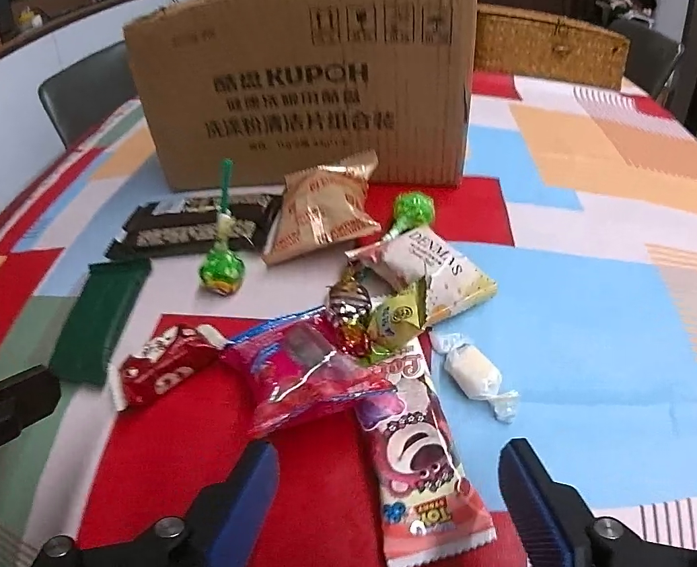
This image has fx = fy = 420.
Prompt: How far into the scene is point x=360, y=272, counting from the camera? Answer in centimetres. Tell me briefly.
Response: Depth: 21.5cm.

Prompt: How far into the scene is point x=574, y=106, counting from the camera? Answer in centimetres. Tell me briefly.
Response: Depth: 41.5cm.

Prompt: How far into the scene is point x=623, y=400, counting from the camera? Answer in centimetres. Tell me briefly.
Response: Depth: 15.3cm.

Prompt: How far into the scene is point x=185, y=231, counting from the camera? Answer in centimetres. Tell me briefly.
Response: Depth: 24.9cm.

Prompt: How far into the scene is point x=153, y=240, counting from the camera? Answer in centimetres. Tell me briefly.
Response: Depth: 24.9cm.

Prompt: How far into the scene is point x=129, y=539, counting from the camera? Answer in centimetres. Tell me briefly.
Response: Depth: 13.0cm.

